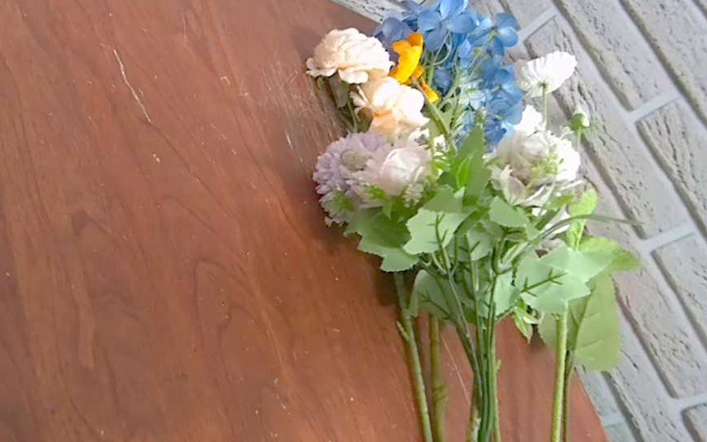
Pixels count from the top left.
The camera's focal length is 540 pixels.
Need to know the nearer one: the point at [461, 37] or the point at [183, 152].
the point at [183, 152]

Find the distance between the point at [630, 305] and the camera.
around 68.5 cm

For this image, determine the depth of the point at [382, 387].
around 38.1 cm

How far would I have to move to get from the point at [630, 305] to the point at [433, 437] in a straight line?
around 37.1 cm

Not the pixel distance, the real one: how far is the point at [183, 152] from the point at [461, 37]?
around 34.4 cm

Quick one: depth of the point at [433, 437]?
around 40.0 cm

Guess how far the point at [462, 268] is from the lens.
around 42.6 cm

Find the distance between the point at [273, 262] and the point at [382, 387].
around 10.9 cm

